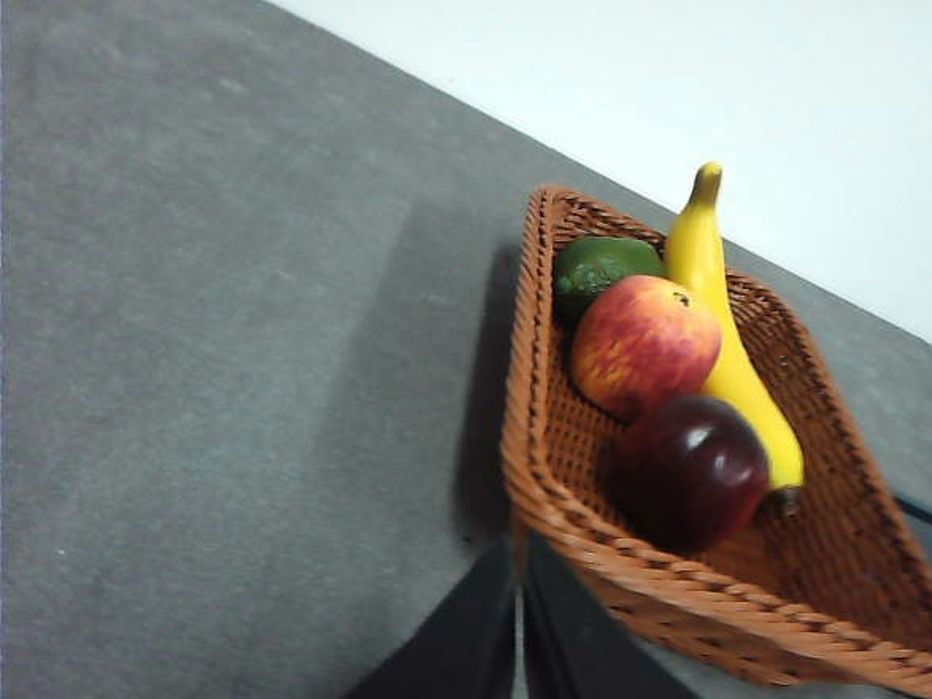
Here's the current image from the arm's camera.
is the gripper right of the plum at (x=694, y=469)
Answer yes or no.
no
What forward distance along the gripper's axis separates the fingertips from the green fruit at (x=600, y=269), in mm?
Close to 283 mm.
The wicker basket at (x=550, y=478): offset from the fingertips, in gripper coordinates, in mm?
The hand-frame displacement from the fingertips to the wicker basket at (x=550, y=478) is 9 mm to the right, 38 mm down and 99 mm forward.
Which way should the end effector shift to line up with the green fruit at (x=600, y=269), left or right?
The green fruit at (x=600, y=269)? right.
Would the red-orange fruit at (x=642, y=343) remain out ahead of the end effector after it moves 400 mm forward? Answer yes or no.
no
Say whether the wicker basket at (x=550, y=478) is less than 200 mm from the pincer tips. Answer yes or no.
yes
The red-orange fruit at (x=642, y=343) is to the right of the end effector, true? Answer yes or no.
yes
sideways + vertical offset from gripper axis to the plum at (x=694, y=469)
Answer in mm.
In the tool frame, pointing the fingers straight at the plum at (x=694, y=469) calls for a shift of 68 mm to the right and 61 mm down.
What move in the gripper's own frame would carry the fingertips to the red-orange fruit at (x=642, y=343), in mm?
You'd move 56 mm to the right, 30 mm down and 216 mm forward.
